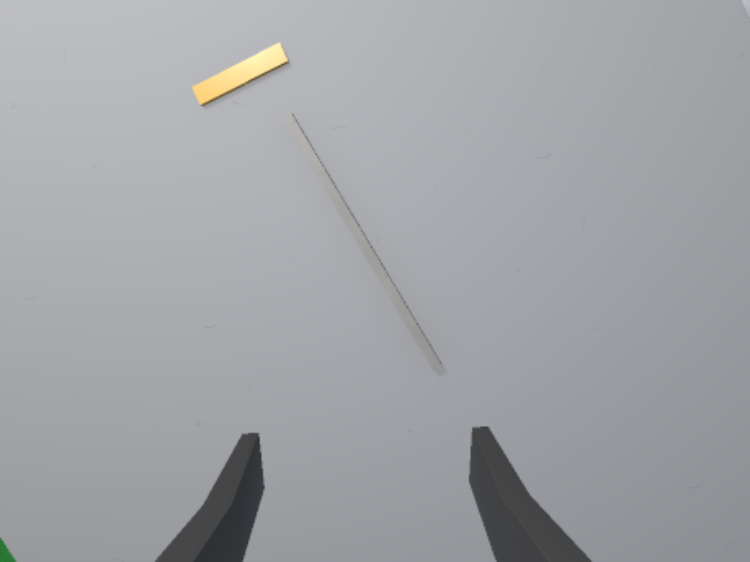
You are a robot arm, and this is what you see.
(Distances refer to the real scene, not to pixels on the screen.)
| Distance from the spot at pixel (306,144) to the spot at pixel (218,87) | 0.095m |
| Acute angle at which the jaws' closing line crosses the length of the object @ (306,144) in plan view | 60 degrees |
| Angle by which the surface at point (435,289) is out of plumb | 90 degrees |
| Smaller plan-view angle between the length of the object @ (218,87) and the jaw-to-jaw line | 23 degrees |
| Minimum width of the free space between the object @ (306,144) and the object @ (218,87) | 0.041m |
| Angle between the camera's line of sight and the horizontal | 81 degrees |
